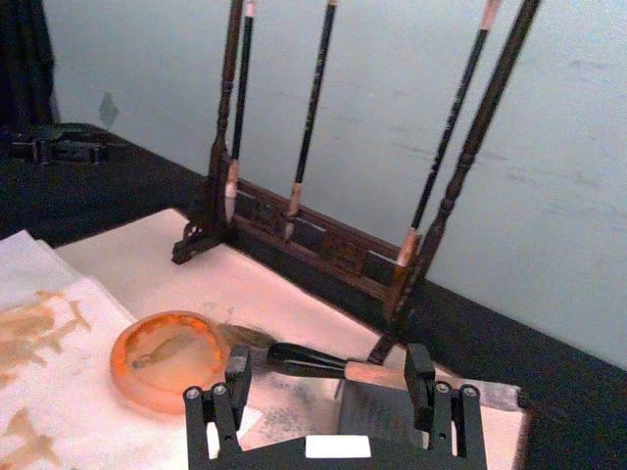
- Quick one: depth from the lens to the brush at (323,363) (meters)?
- 0.303m
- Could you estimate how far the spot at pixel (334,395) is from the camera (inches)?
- 13.2in
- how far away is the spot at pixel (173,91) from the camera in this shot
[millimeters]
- 687mm
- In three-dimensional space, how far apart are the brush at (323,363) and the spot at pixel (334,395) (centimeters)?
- 5.2cm
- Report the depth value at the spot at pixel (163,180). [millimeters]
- 654mm
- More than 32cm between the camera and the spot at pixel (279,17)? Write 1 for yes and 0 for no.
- 1
